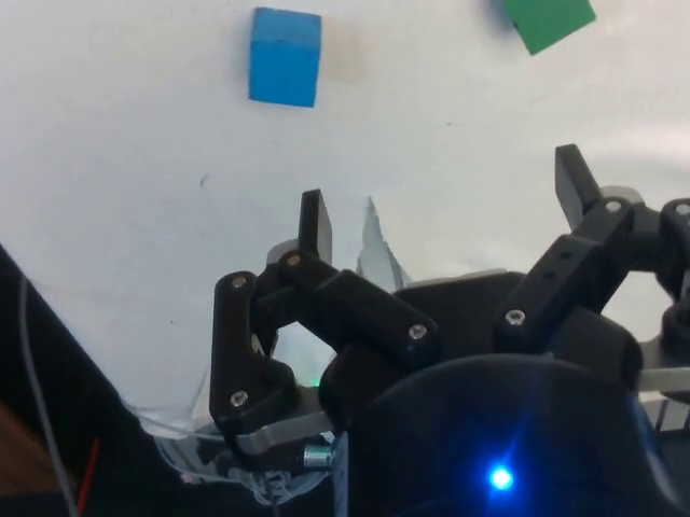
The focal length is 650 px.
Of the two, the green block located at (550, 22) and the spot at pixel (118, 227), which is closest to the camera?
The green block located at (550, 22).
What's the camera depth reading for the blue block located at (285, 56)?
46.4 cm.
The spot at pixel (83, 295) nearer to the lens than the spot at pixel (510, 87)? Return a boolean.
False
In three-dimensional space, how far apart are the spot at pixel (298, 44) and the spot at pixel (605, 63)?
25.1 cm.
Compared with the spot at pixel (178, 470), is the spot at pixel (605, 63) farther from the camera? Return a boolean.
False
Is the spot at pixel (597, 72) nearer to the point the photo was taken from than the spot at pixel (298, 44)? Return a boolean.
False
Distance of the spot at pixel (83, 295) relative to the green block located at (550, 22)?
53.3 cm.
